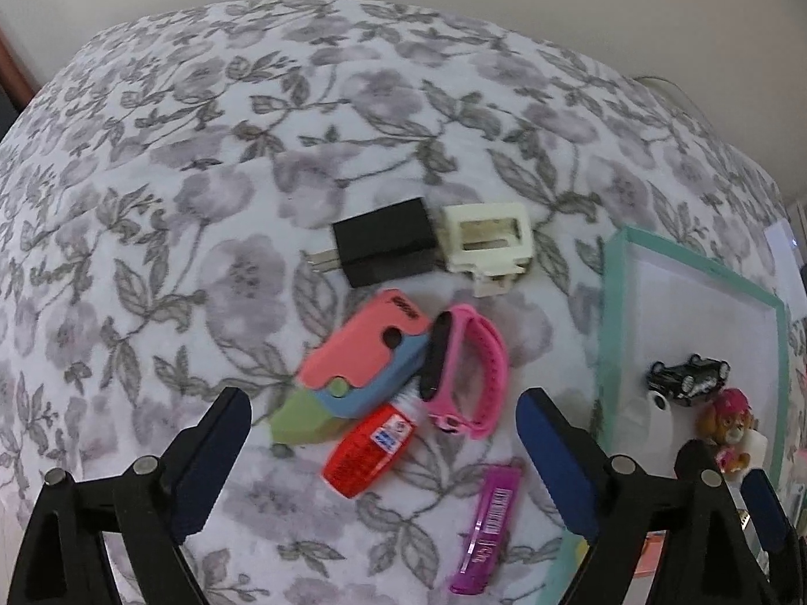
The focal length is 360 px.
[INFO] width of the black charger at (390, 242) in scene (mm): 40
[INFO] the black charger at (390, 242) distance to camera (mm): 178
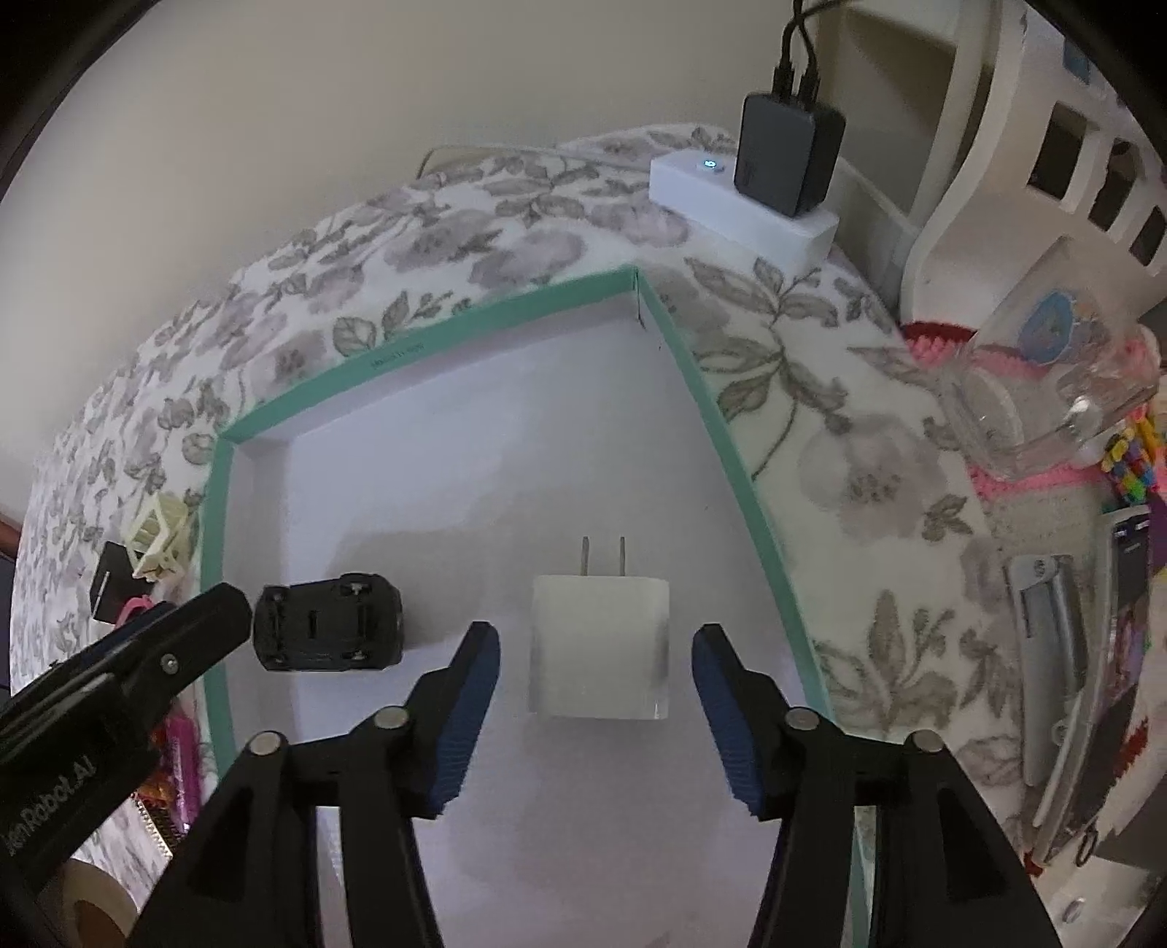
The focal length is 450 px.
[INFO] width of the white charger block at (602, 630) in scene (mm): 38
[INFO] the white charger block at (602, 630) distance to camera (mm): 124
